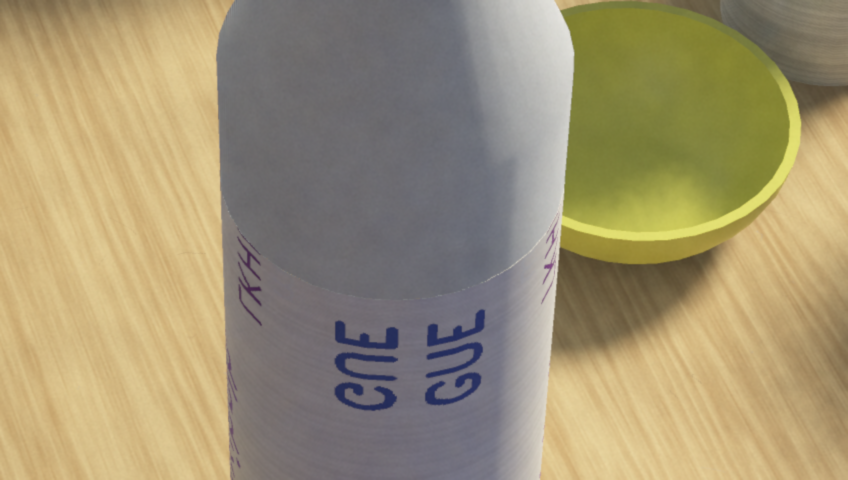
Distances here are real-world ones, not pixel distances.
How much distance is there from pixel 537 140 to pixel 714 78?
258 millimetres

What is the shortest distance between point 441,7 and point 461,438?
0.123 metres

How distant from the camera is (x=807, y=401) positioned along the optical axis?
33.89 inches

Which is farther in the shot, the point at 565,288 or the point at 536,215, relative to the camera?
the point at 565,288

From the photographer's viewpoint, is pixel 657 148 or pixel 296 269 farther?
pixel 657 148

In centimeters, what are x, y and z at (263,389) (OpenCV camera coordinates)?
(-3.6, 3.4, 72.5)

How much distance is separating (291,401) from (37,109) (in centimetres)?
23.4

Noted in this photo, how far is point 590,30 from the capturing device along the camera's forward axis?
0.919 m

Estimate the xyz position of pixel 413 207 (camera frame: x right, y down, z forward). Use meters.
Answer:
(-0.002, -0.007, 0.662)

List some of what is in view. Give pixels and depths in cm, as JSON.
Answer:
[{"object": "bowl", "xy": [669, 133], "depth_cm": 92.0}]

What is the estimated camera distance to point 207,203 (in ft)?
2.964

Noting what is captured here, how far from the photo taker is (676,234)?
33.79 inches

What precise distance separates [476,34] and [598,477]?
0.223 meters

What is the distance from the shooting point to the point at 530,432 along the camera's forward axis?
749 millimetres

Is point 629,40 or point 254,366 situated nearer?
point 254,366

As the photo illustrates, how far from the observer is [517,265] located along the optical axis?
69.2cm

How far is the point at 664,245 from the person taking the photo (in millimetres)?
859

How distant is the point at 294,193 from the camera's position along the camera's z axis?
0.668m
